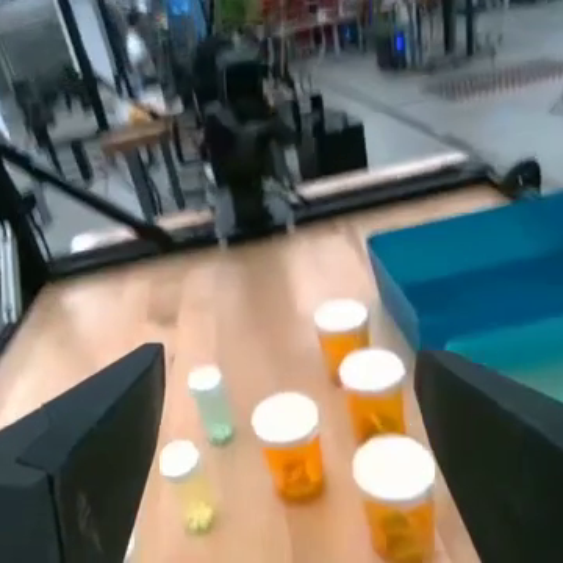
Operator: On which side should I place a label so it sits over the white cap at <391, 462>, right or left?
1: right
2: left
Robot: 1
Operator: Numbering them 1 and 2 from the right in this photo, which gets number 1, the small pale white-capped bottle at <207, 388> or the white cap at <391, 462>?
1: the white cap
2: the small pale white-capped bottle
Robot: 1
